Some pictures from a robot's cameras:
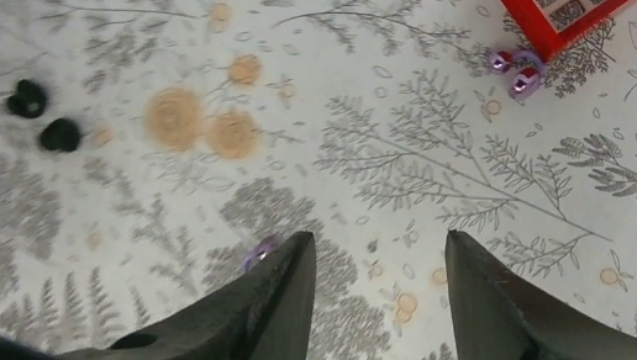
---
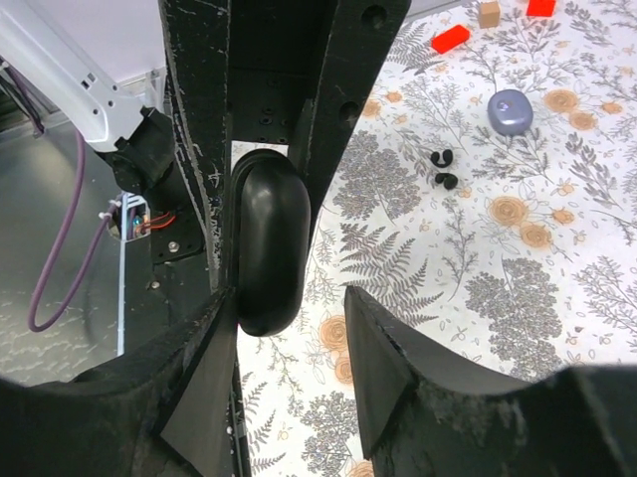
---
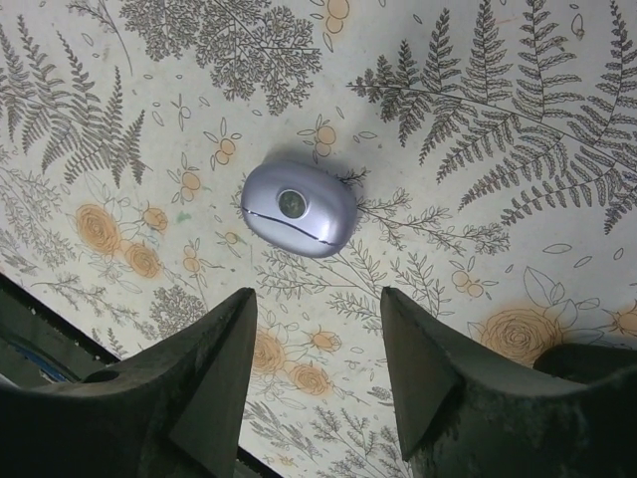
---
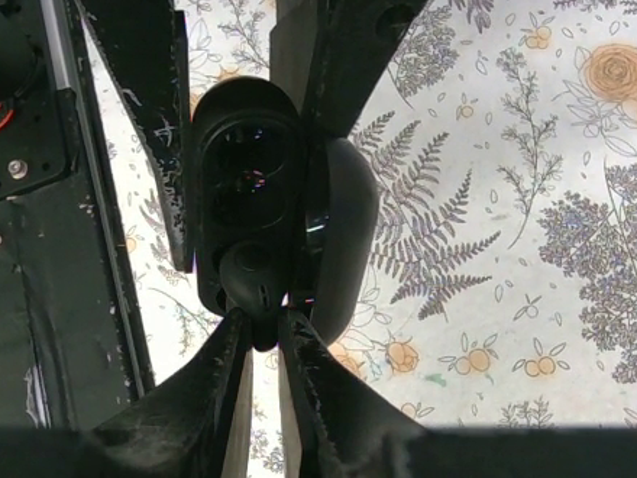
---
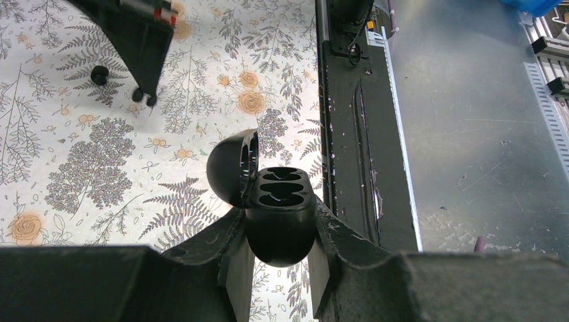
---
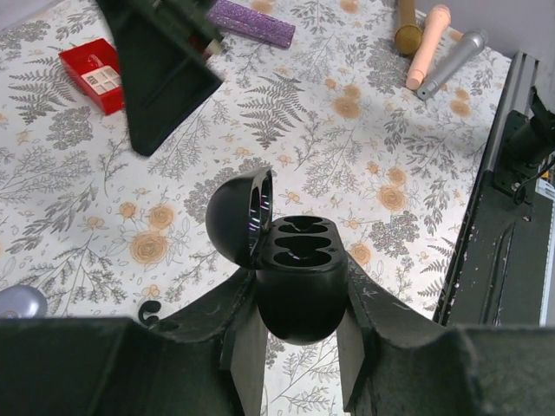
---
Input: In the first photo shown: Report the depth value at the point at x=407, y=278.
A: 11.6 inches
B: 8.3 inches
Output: A
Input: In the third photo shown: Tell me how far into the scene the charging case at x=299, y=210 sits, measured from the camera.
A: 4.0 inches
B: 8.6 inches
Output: B
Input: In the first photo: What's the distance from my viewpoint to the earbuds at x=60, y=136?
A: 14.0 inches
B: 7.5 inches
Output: A
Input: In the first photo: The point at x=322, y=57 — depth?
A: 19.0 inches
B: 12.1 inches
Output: B
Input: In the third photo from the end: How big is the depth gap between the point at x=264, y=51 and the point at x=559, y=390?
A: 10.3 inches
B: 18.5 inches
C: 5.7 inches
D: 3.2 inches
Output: D
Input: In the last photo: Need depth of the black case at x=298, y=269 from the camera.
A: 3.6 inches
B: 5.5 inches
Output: A
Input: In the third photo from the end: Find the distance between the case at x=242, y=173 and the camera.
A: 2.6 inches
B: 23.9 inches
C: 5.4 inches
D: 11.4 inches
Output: C
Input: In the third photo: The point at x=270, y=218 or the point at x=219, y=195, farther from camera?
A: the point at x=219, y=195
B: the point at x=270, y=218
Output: A
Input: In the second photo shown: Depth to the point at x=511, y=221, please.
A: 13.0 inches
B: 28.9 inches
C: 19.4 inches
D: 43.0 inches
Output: C
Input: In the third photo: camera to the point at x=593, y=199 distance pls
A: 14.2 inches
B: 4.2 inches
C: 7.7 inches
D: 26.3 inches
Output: C
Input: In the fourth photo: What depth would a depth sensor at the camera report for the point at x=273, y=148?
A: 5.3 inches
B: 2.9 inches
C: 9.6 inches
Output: A
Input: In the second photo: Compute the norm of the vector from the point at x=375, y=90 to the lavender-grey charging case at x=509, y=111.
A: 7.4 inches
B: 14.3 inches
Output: A
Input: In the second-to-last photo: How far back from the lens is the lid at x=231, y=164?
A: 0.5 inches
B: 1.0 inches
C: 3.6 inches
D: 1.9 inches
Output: C
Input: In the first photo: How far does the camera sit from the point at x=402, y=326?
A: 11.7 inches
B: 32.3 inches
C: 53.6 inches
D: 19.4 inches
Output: A
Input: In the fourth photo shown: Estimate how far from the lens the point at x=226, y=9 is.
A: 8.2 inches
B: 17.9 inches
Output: B
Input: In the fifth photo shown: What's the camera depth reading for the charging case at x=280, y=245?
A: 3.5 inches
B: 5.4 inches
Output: A
